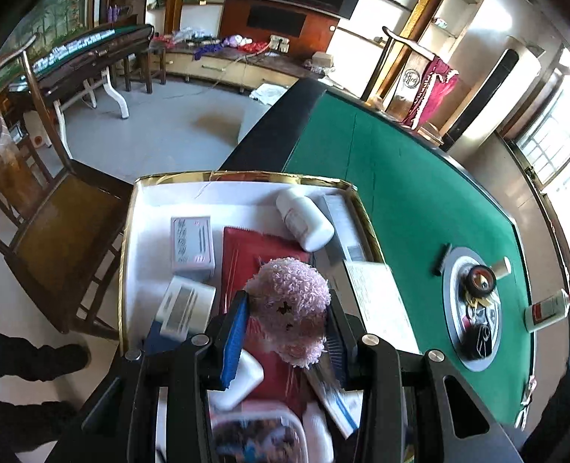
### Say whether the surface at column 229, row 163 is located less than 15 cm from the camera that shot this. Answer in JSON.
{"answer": false}

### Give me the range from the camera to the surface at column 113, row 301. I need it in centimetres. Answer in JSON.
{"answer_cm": 70.7}

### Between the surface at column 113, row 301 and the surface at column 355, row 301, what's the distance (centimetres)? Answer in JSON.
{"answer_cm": 96.3}

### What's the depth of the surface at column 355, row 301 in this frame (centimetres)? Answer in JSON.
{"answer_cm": 14.6}

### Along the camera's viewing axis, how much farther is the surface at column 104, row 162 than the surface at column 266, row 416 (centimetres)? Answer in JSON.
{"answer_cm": 90.3}

